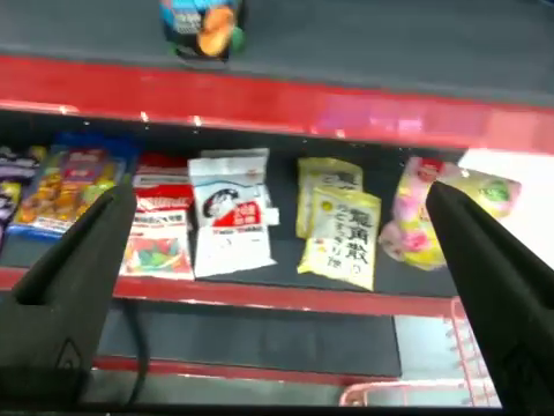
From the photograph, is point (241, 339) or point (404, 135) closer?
point (404, 135)

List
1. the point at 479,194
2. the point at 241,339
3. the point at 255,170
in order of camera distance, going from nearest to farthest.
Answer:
the point at 479,194 < the point at 255,170 < the point at 241,339

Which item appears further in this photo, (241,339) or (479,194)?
(241,339)

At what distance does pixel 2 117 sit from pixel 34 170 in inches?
5.31

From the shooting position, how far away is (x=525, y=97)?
336 mm

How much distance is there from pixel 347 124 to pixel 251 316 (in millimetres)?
796

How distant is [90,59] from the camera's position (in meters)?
0.293

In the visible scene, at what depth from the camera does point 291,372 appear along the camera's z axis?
3.156 feet

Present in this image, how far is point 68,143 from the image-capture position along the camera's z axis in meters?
0.727

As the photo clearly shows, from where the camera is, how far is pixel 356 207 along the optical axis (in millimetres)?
751

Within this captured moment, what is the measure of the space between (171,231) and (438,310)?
494 millimetres

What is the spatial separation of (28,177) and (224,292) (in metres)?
0.436

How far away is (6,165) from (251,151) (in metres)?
0.480

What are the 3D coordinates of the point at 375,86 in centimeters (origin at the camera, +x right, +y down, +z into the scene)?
(8.1, -9.9, 31.8)

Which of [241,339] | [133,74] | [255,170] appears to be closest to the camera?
[133,74]

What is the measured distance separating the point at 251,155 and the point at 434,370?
748 mm

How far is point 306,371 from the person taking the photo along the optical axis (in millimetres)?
966

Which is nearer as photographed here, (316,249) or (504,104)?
(504,104)

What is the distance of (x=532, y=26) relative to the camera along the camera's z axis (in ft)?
1.361

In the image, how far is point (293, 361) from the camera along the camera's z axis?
0.980 m

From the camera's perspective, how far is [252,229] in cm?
67.8

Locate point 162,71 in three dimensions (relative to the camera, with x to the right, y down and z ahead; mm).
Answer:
(-91, -108, 297)

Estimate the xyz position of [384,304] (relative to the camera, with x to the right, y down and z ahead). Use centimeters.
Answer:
(19.1, 17.2, 68.7)
